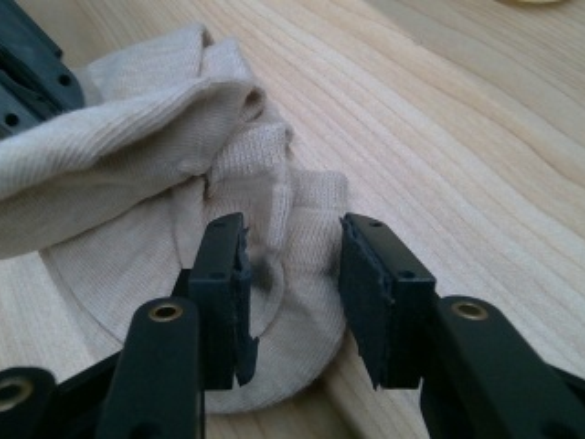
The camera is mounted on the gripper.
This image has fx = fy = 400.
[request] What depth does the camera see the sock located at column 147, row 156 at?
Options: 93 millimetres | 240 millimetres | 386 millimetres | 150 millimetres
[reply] 93 millimetres
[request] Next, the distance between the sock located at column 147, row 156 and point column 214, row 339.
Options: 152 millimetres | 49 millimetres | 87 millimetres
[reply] 49 millimetres
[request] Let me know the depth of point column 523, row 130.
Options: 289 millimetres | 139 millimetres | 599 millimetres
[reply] 139 millimetres
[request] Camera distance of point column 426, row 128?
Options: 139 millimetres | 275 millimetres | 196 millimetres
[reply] 139 millimetres
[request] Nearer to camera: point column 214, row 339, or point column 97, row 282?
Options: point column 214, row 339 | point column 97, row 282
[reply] point column 214, row 339
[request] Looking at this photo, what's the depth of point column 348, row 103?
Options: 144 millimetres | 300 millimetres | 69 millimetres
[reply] 144 millimetres
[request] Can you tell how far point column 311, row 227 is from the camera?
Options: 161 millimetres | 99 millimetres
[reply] 99 millimetres
